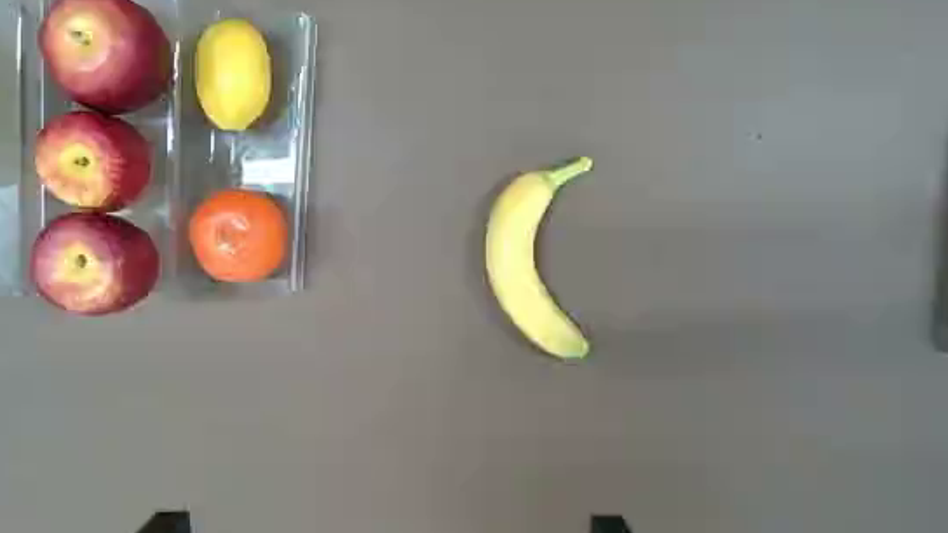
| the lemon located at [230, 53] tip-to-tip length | 0.081 m |
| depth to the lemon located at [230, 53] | 0.502 m |
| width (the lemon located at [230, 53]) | 0.056 m |
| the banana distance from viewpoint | 0.580 m |
